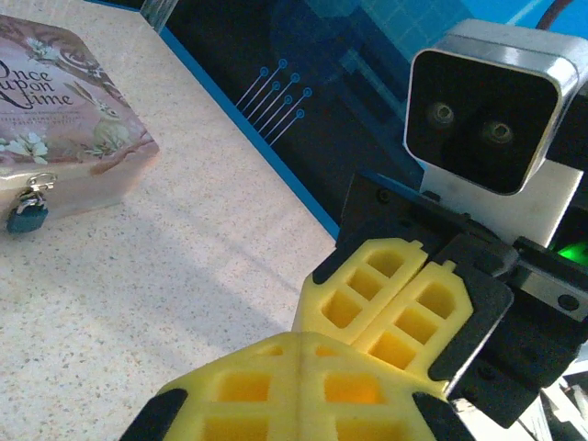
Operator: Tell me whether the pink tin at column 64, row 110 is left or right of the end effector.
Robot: left
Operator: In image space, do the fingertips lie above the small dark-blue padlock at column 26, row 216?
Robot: no
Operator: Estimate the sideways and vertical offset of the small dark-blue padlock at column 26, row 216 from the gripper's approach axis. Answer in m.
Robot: left 0.223 meters; down 0.056 meters
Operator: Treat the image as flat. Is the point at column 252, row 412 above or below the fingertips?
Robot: below
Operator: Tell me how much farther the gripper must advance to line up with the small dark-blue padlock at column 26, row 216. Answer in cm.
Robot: 18.7 centimeters
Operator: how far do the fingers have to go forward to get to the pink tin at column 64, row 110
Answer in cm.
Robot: 25.5 centimeters
